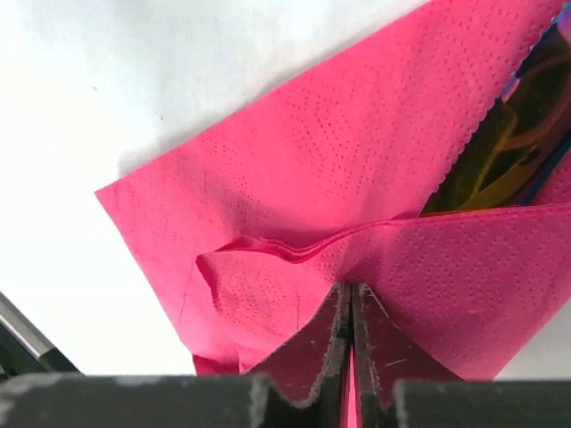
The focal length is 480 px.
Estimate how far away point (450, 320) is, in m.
0.13
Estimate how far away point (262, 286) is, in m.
0.17
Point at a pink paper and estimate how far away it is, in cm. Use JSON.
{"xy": [299, 194], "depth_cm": 15.0}
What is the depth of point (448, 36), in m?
0.10
